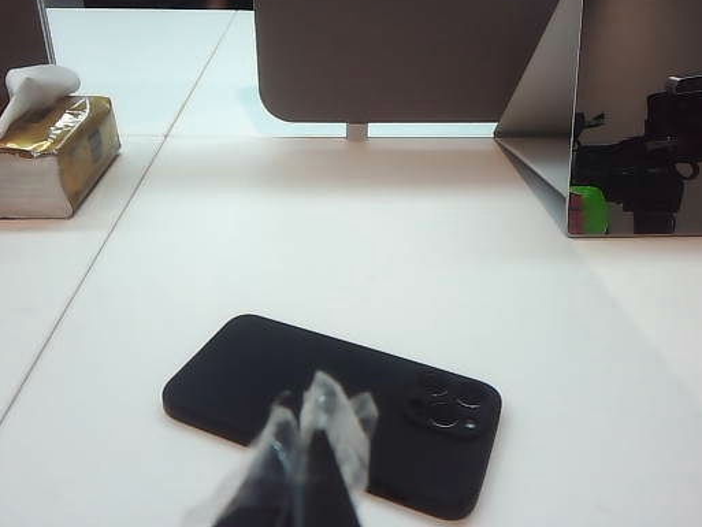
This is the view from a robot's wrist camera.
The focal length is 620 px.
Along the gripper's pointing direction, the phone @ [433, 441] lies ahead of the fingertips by 5.3 in.
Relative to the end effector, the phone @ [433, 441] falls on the right.
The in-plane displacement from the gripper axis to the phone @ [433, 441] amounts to 1.6 in to the right and 6.3 in down.
